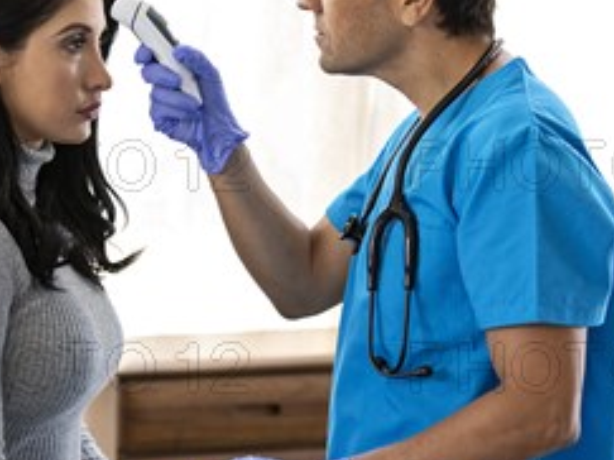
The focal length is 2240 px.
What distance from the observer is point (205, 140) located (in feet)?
9.34

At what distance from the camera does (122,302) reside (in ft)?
13.8

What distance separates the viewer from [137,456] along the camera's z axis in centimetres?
380

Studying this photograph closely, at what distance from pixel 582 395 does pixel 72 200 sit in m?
0.67

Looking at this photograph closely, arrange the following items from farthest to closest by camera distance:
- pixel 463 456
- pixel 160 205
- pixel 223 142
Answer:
pixel 160 205
pixel 223 142
pixel 463 456

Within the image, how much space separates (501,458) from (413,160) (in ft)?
1.27

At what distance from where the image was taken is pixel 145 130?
4181 mm

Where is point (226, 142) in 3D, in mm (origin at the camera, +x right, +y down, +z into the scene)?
(-102, -111, 2846)

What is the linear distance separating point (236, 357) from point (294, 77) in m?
0.67

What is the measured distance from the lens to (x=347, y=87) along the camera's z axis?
4.40 metres

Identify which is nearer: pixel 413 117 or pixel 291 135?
pixel 413 117

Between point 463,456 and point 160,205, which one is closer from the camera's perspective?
point 463,456

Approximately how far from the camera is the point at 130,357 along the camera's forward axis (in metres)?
3.88

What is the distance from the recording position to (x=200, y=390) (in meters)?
3.86

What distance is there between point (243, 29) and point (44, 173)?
5.19 ft

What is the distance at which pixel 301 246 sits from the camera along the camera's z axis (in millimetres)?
2901

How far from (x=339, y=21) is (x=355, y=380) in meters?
0.41

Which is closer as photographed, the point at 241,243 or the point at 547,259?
the point at 547,259

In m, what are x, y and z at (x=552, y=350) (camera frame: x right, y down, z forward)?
(0.26, 0.13, 2.40)

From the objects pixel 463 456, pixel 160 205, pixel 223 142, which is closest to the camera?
pixel 463 456

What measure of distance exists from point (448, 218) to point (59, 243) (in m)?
0.43

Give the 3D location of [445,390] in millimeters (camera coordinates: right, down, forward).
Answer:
(152, 176, 2479)

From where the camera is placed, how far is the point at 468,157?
2.48 metres
